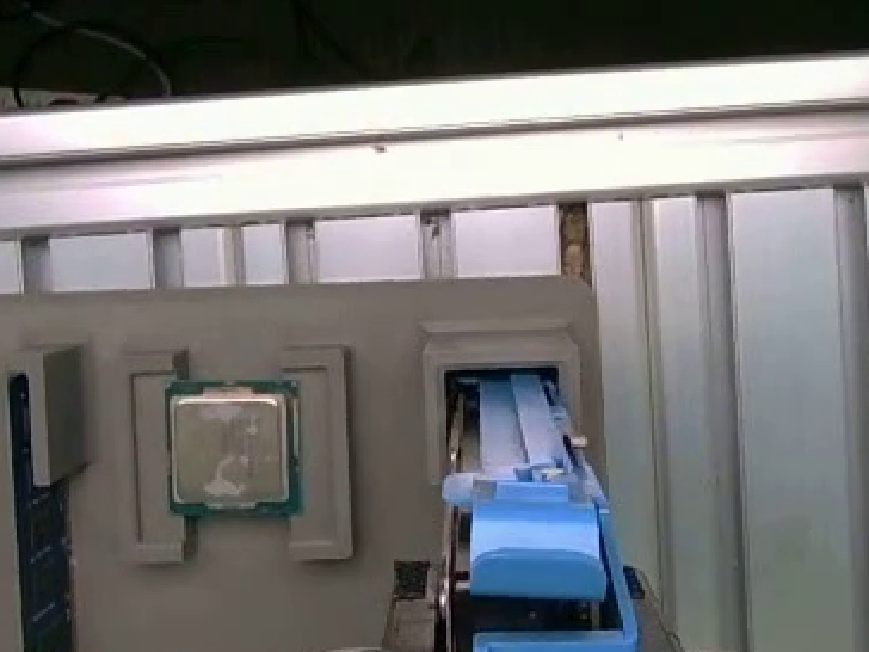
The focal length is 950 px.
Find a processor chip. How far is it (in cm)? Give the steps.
Position in the image: (227, 428)
Edges: (232, 383), (232, 509)
Span in the image = 509 - 383 = 126 px
Real span: about 3.5 cm
Depth = focal length * real span / span in the image = 950 * 3.5 / 126 = 26.4 cm
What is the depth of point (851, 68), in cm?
27.1
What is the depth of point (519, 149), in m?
0.276
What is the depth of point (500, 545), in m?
0.125
